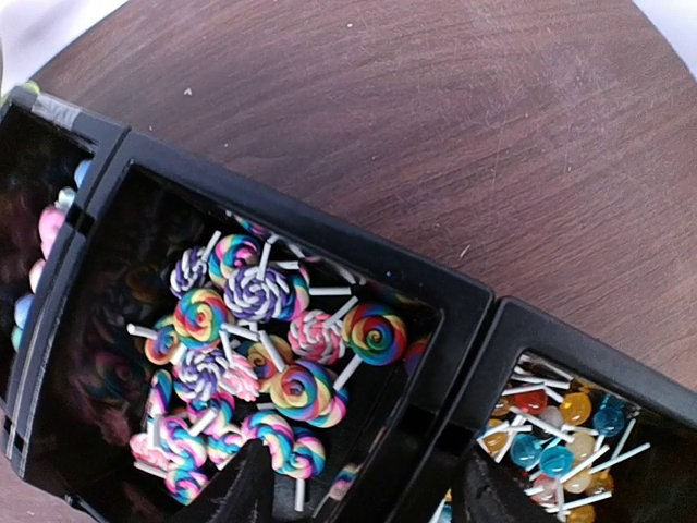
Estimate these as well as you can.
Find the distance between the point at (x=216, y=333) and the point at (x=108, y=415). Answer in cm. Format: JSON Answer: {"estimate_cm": 6.9}
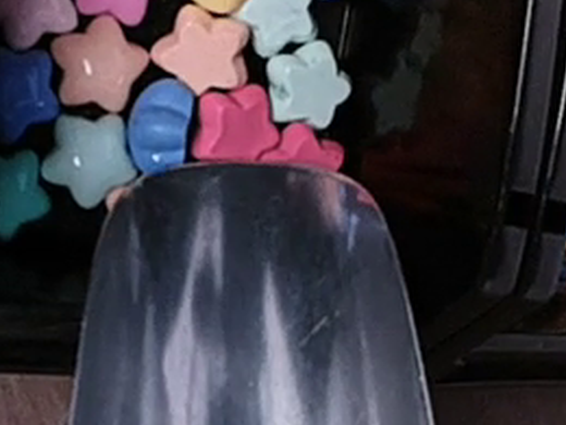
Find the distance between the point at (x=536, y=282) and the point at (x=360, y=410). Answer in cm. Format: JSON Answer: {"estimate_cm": 5.8}
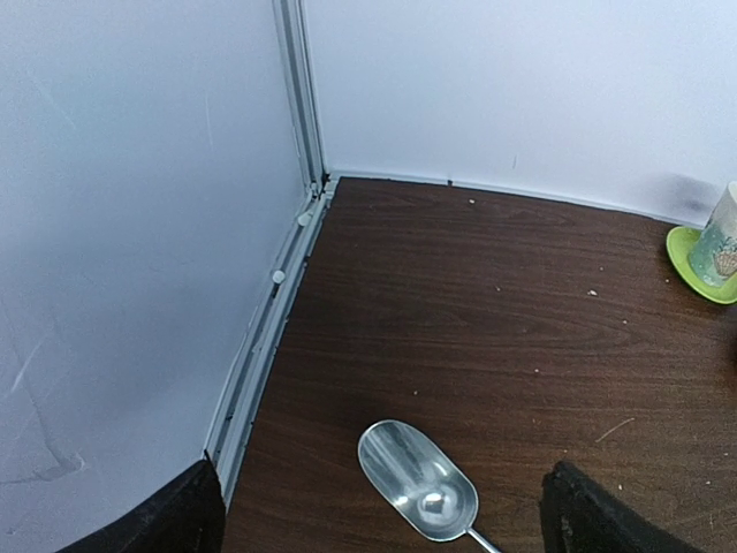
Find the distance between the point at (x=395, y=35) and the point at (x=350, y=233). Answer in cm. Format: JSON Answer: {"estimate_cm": 27.2}
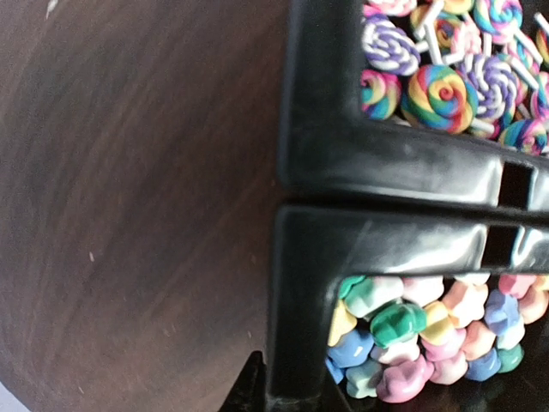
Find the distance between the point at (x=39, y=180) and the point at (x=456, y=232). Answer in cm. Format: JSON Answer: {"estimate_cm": 17.9}
